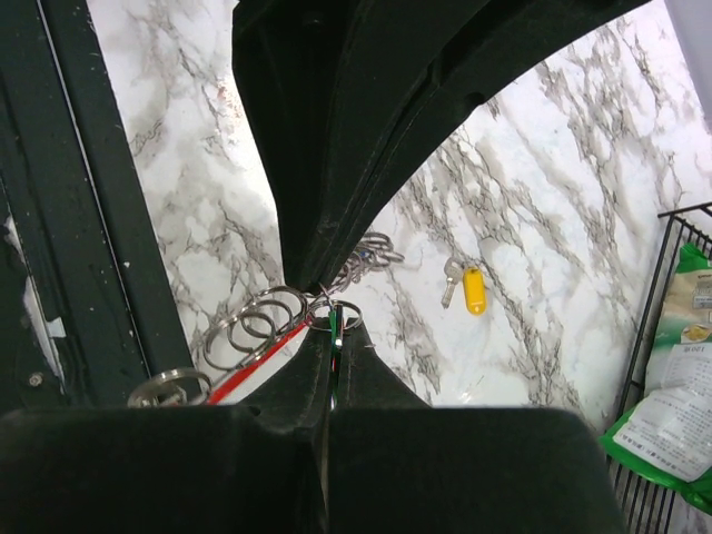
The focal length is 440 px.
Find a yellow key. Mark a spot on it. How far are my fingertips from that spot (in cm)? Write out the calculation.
Where the fingertips would meet: pixel (341, 327), depth: about 14.9 cm
Yellow key: pixel (473, 280), depth: about 45.1 cm
Forward = object depth - fingertip depth = 45.1 - 14.9 = 30.2 cm
Right of the fingertips: about 12.4 cm
Down from the fingertips: about -0.8 cm
Distance = sqrt(forward^2 + right^2 + down^2) = sqrt(30.2^2 + 12.4^2 + (-0.8)^2) = 32.7 cm
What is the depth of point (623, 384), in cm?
49.1
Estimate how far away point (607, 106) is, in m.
0.541
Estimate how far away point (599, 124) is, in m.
0.533
